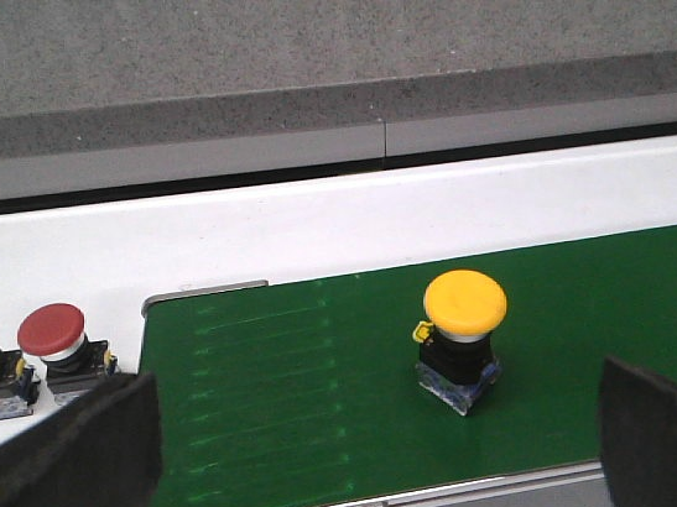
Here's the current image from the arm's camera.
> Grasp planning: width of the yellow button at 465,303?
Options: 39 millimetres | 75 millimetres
39 millimetres
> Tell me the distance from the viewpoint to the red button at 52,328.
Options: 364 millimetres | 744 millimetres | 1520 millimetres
364 millimetres
